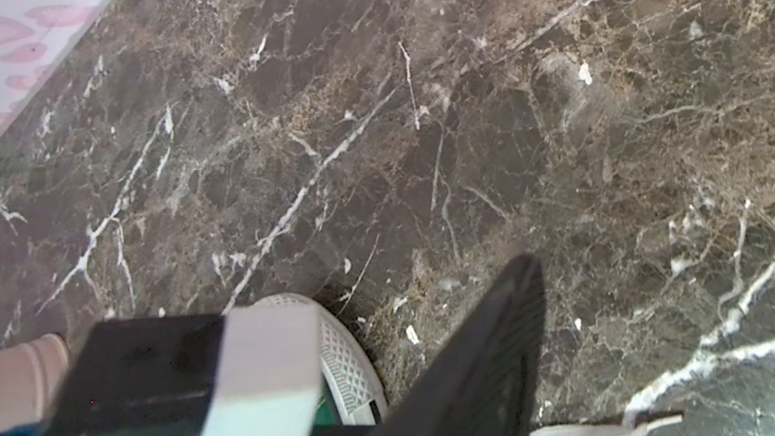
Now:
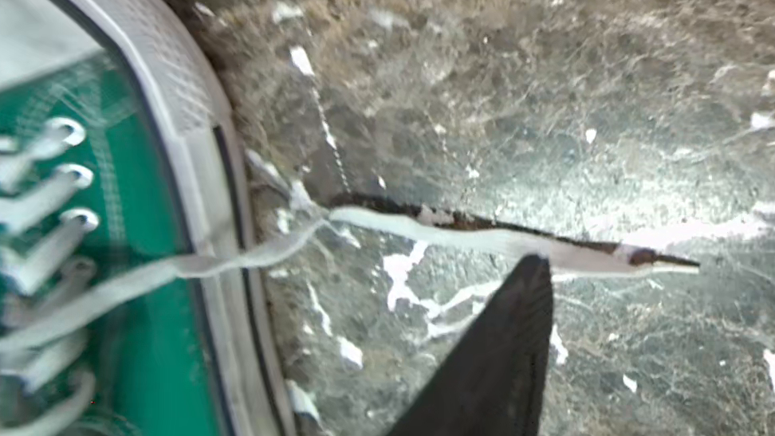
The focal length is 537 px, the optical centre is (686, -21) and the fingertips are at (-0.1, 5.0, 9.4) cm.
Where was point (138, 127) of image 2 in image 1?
[328, 414]
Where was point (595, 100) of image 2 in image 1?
[572, 293]
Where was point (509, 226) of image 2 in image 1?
[549, 423]
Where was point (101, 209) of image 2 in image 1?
out of view
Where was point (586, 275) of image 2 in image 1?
out of view
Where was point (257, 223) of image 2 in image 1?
out of view
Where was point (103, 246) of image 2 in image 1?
out of view
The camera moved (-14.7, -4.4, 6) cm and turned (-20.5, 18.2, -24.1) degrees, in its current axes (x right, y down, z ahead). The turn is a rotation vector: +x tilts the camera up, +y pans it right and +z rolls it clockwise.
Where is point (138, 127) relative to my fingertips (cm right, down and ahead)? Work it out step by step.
In image 1: (328, 414)
Lens distortion: small
Corrected for the turn = (328, 414) rotated by (20.5, -18.2, 24.1) degrees = (-39, 21)
Disparity in x = -39 - 138 = -177 px
Pixels from centre = -39 - 686 = -725 px
Depth = (focal length × move right - pixels from centre × move ahead) / disparity = (537 × (-14.7) - (-725) × 6) / (-177) = (-7893.9 - (-4350)) / (-177) = -3543.9 / (-177) = 20.0 cm
Right of the camera ≈ -20.5 cm
Down from the camera ≈ 5.2 cm
Offset = (right, down, depth) - fingertips = (-20.5, 5.2, 20.0) - (-0.1, 5.0, 9.4) = (-20.4, 0.2, 10.6) cm
Between the fingers? no
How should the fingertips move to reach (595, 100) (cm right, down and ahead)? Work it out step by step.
In image 1: (572, 293)
Lens distortion: small
Corrected for the turn = (572, 293) rotated by (20.5, -18.2, 24.1) degrees = (315, -5)
Disparity in x = 315 - 595 = -280 px
Pixels from centre = 315 - 686 = -371 px
Depth = (focal length × move right - pixels from centre × move ahead) / disparity = (537 × (-14.7) - (-371) × 6) / (-280) = (-7893.9 - (-2226)) / (-280) = -5667.9 / (-280) = 20.2 cm
Right of the camera ≈ -3.5 cm
Down from the camera ≈ 4.2 cm
Offset = (right, down, depth) - fingertips = (-3.5, 4.2, 20.2) - (-0.1, 5.0, 9.4) = (-3.4, -0.8, 10.8) cm
Between the fingers? no
